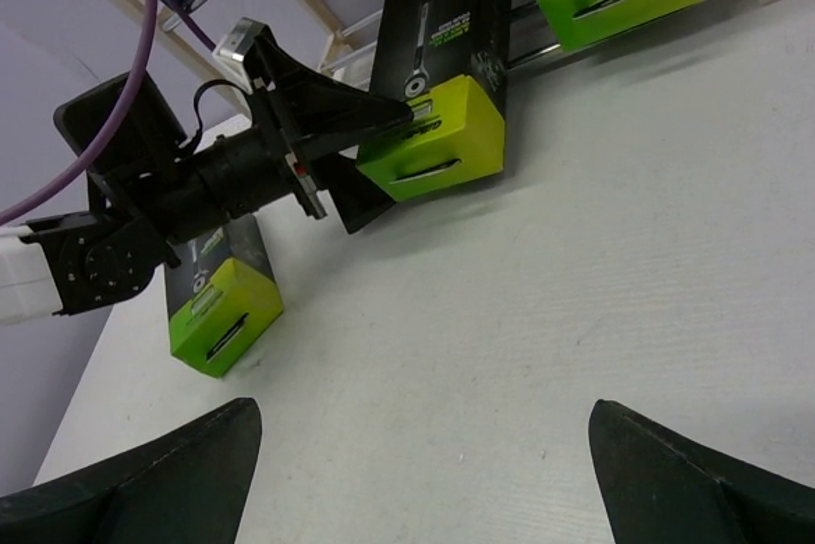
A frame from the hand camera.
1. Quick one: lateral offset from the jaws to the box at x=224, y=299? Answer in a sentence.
Measured sideways from the fingers, the position of the box at x=224, y=299 is 7 inches to the left.
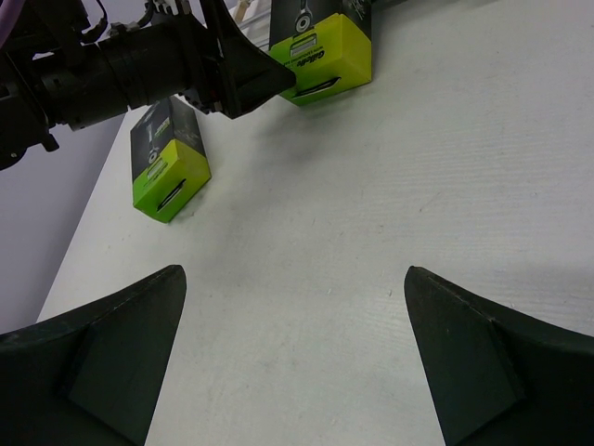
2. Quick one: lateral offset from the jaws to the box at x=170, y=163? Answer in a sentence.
Measured sideways from the fingers, the position of the box at x=170, y=163 is 6 inches to the left.
